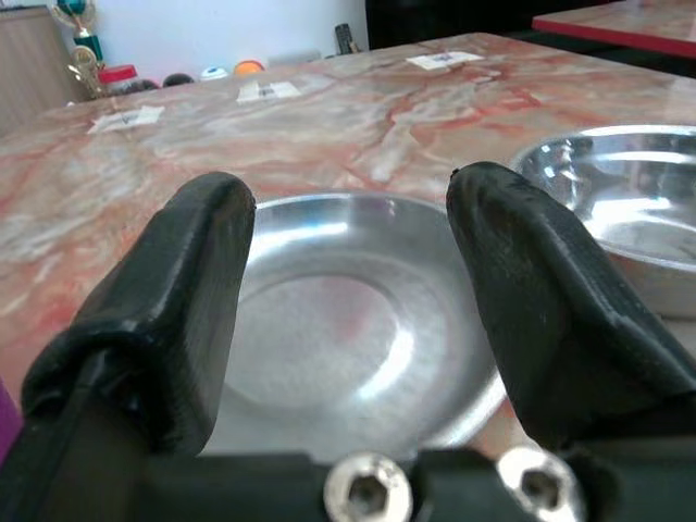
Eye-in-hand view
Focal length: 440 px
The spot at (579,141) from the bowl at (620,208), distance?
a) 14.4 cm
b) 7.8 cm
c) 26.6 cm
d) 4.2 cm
d

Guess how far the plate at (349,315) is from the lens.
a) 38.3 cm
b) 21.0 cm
b

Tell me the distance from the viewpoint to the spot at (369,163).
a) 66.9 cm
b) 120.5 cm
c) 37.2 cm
c

